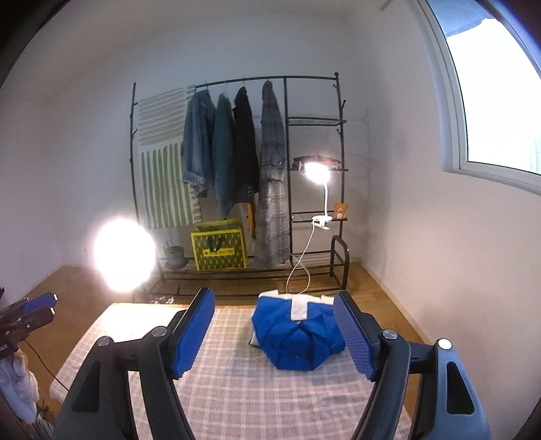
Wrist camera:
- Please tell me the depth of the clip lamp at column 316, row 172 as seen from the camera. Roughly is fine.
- 102 centimetres.
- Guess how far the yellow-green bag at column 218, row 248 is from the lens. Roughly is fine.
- 127 centimetres.
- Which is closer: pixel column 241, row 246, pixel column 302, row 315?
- Pixel column 302, row 315.
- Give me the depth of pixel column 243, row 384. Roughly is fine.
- 47 centimetres.
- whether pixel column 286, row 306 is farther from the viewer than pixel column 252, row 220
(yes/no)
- No.
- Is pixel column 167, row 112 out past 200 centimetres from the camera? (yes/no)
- No.
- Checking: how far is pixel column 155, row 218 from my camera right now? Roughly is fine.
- 127 centimetres.
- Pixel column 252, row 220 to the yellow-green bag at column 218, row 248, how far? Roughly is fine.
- 28 centimetres.
